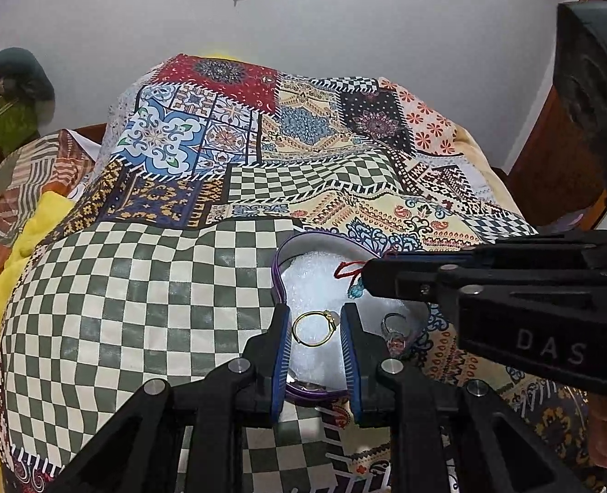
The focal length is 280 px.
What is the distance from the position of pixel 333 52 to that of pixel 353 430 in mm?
1361

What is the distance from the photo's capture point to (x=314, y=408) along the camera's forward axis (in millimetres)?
144

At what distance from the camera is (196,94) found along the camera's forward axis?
0.38m

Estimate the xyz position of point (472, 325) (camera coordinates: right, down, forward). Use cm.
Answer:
(4.4, 2.1, 6.2)

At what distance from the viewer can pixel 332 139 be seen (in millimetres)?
440

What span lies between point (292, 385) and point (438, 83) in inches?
64.52

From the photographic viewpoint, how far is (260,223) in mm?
213

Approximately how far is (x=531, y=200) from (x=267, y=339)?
7.003 ft

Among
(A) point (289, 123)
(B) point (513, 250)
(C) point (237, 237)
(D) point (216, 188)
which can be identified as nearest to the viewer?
(B) point (513, 250)

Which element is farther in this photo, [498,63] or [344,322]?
[498,63]

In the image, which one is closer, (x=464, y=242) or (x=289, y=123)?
(x=464, y=242)

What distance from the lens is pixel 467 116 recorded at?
1407 mm

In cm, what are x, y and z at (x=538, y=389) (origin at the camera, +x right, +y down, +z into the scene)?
(15.3, 9.6, 11.9)

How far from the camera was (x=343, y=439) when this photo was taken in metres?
0.13

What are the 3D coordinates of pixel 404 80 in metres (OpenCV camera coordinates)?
(0.514, -0.861, 1.208)

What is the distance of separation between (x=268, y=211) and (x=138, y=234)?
0.358 feet

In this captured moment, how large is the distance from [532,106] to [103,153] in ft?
7.69

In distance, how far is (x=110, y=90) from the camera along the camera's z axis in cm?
93.2

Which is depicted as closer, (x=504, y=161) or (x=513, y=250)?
(x=513, y=250)

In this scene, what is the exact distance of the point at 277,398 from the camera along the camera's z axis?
0.07 m

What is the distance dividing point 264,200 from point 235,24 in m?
1.11

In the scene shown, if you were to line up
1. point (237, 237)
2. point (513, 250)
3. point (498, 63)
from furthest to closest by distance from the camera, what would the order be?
point (498, 63) → point (237, 237) → point (513, 250)

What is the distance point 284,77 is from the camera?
52.4 centimetres
